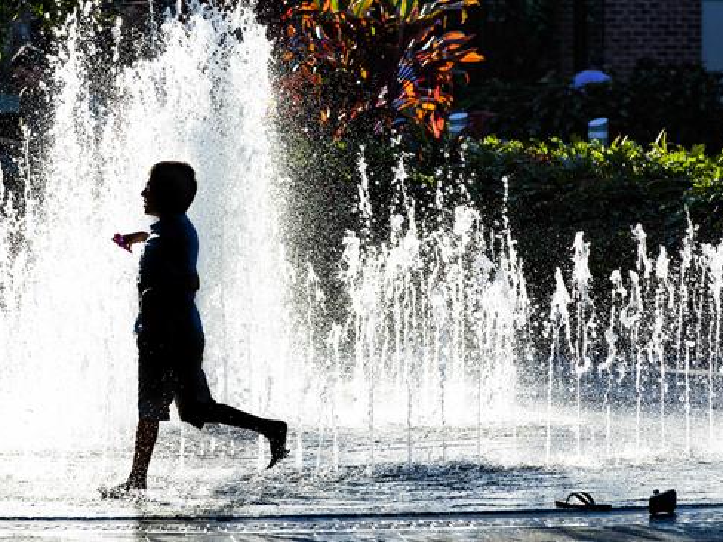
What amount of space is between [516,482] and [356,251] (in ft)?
47.7

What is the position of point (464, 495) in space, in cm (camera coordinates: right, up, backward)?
(44, -95, -1755)

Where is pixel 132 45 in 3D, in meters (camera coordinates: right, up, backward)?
(-2.39, 2.36, -43.19)

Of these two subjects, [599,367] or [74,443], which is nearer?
[74,443]

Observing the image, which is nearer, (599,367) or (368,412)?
(368,412)

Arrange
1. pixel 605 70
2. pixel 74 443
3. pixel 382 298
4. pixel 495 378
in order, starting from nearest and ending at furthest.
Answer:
pixel 74 443, pixel 495 378, pixel 382 298, pixel 605 70

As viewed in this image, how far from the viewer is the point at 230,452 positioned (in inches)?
799

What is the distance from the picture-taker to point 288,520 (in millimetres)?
16250

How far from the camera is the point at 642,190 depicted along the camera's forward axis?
32.6m

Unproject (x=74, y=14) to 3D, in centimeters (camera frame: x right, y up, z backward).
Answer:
(-298, 267, -4303)

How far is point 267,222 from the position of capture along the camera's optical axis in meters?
26.0

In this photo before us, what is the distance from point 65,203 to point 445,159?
3.29m

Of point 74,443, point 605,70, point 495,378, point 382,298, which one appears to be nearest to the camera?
point 74,443

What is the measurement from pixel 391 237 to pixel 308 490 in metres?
15.6

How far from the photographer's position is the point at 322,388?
25.2 meters

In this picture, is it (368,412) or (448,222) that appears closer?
(368,412)

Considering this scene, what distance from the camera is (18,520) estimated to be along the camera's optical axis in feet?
52.6

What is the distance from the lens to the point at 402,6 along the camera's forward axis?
38438 mm

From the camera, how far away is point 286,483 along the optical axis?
18.2 metres

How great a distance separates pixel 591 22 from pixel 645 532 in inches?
1503

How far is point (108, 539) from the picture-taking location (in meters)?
15.3

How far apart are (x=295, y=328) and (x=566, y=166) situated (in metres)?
3.41

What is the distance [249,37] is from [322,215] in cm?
522
